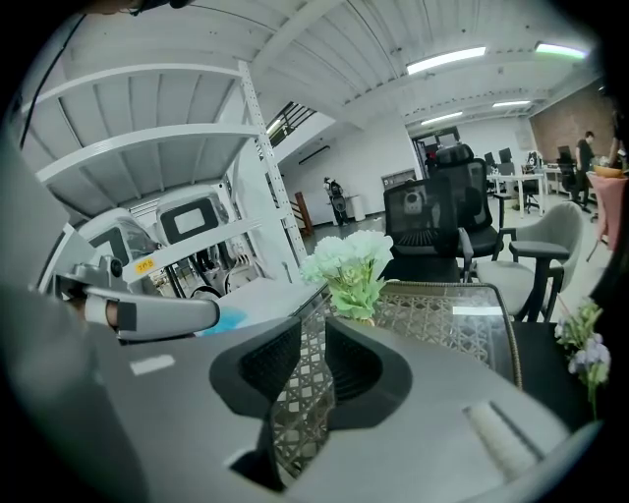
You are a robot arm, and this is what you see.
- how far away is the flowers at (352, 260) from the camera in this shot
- 19.5 centimeters
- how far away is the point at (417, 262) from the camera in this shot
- 88.5 centimeters
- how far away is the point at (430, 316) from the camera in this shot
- 30.9 centimeters
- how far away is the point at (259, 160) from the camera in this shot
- 103.3 centimeters
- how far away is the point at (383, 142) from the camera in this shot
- 311.8 centimeters
